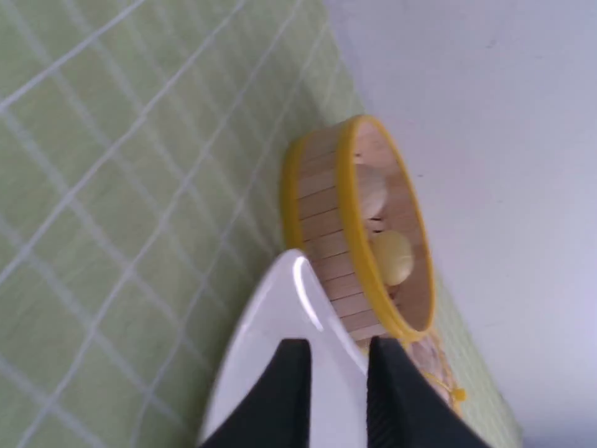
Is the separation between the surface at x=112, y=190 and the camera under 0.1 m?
no
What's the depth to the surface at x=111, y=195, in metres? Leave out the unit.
0.240
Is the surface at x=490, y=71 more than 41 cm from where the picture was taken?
yes
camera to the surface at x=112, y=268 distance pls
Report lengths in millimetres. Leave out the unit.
230
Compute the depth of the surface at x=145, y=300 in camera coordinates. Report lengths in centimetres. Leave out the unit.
24.2
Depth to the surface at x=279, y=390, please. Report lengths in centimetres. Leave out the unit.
9.1
